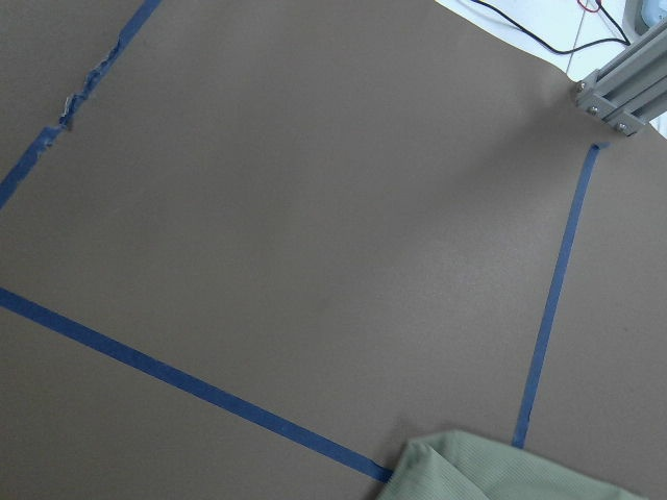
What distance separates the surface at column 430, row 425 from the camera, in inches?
13.5 inches

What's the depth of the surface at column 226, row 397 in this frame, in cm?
31.4 centimeters

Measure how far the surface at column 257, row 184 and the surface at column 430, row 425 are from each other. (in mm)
214 millimeters

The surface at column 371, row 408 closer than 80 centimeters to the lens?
Yes

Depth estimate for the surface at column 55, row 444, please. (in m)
0.283 meters

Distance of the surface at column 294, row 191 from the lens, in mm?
367 millimeters

